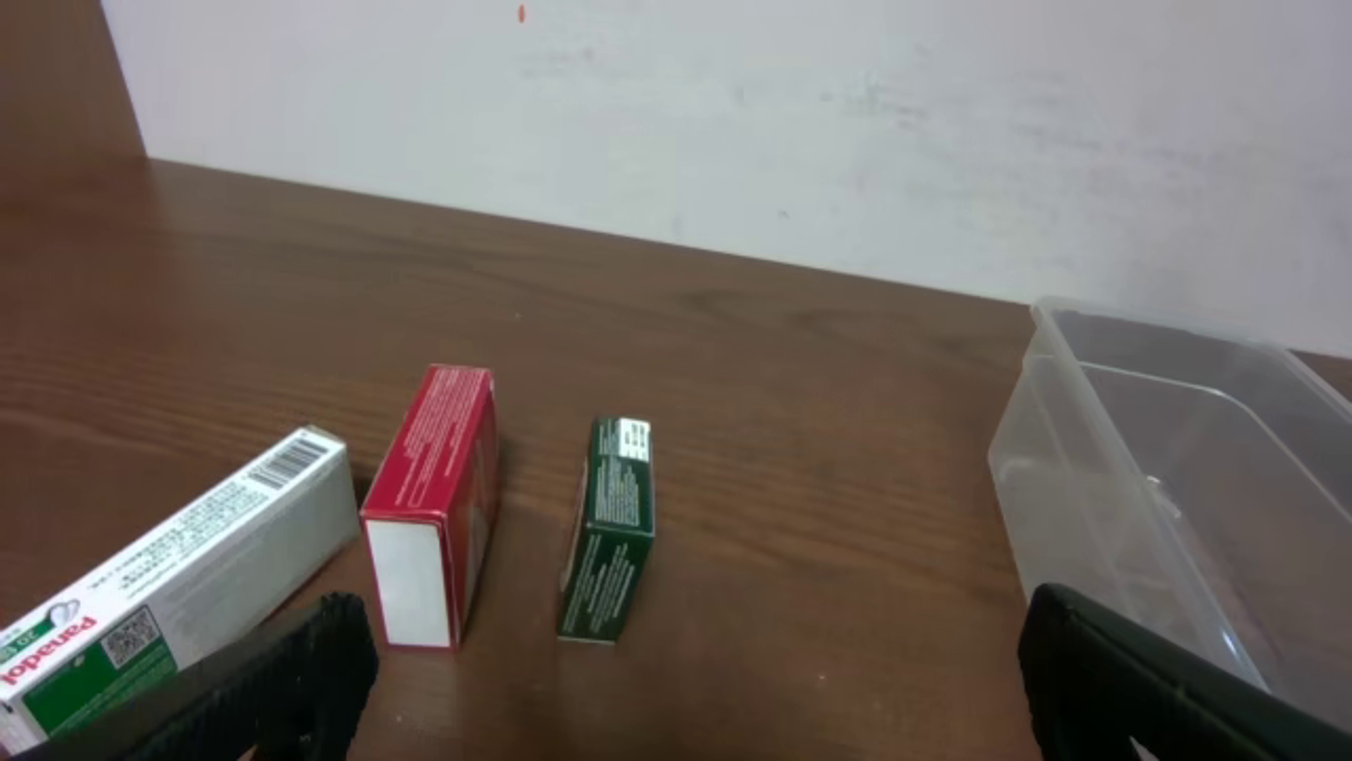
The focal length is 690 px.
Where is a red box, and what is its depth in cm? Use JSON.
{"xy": [429, 510], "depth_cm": 22.2}
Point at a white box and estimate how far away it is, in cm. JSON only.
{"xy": [184, 590], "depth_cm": 21.9}
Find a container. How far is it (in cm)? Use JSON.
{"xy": [1171, 451], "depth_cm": 38.9}
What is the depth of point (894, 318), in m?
0.546
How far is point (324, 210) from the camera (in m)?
0.575
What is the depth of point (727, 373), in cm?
44.7
